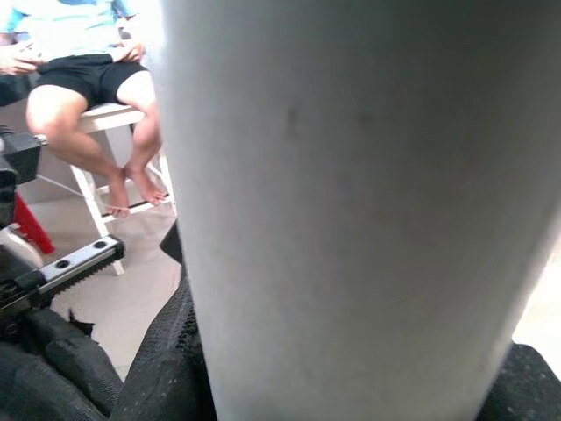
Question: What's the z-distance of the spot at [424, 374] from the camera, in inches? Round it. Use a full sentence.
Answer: Measured from the camera, the spot at [424, 374] is 2 in away.

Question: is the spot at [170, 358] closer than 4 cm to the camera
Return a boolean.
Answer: false

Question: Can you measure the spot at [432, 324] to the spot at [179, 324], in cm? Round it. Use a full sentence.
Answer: The distance of the spot at [432, 324] from the spot at [179, 324] is about 4 cm.

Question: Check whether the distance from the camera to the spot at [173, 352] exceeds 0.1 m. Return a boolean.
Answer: false

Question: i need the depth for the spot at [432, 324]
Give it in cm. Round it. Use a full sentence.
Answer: Measured from the camera, the spot at [432, 324] is 5 cm away.

